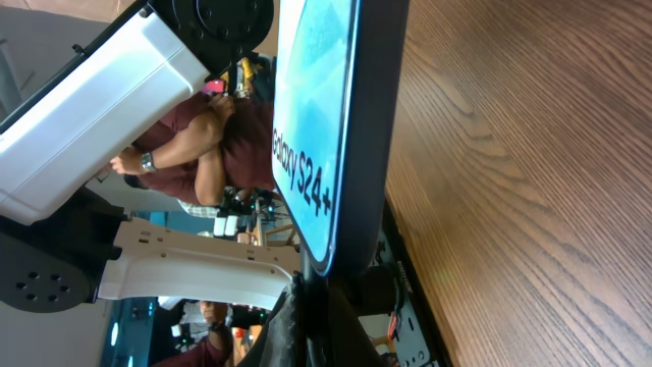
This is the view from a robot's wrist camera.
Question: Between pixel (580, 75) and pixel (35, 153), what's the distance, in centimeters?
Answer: The distance of pixel (580, 75) from pixel (35, 153) is about 40.2 centimeters.

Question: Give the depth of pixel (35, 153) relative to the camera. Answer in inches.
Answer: Measured from the camera, pixel (35, 153) is 8.6 inches away.

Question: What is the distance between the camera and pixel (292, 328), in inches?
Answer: The distance between the lens and pixel (292, 328) is 2.6 inches.

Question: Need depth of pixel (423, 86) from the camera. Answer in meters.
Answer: The depth of pixel (423, 86) is 0.453 meters.

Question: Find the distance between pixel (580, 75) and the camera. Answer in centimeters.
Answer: Pixel (580, 75) has a depth from the camera of 25.8 centimeters.

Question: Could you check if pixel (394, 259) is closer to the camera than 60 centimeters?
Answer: Yes

